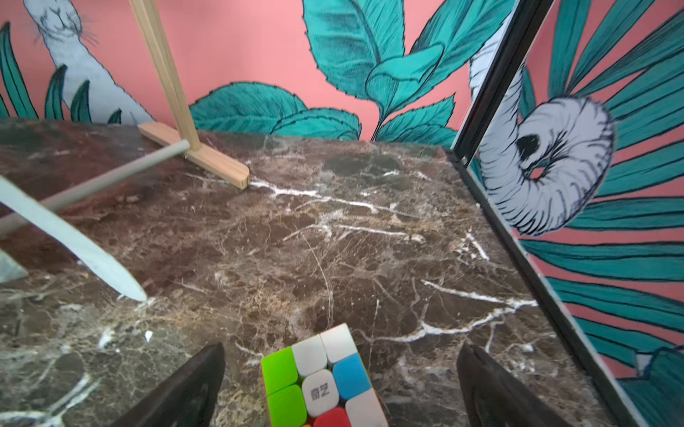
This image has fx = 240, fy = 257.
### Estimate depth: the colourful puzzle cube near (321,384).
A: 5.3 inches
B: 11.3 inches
A

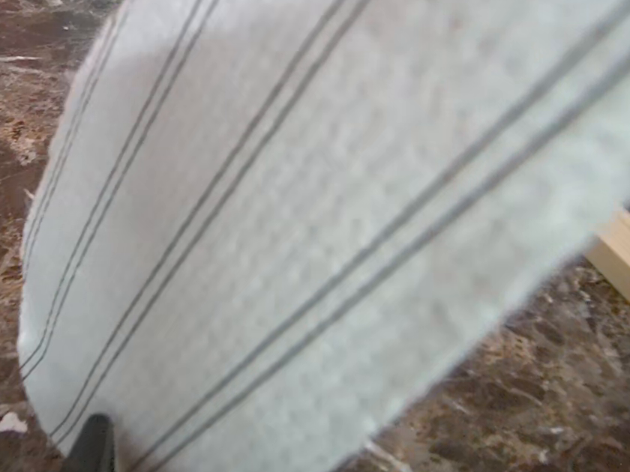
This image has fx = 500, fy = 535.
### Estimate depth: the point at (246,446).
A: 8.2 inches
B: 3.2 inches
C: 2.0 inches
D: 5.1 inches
B

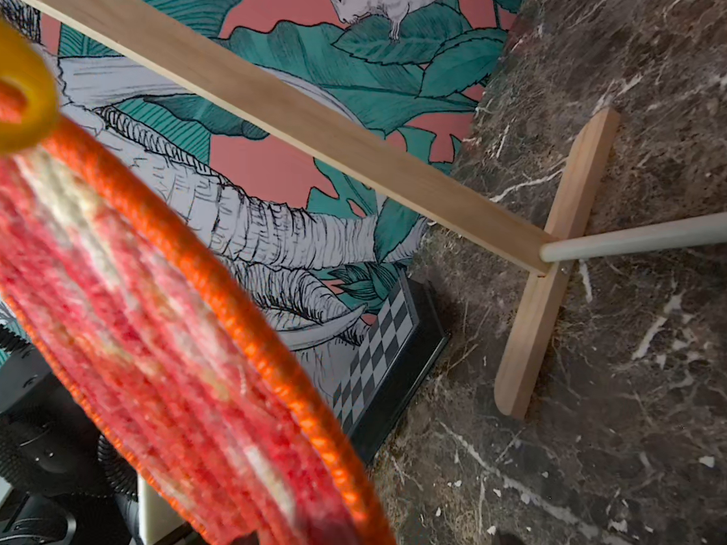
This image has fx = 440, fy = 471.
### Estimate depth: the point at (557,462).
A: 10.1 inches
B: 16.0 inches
A

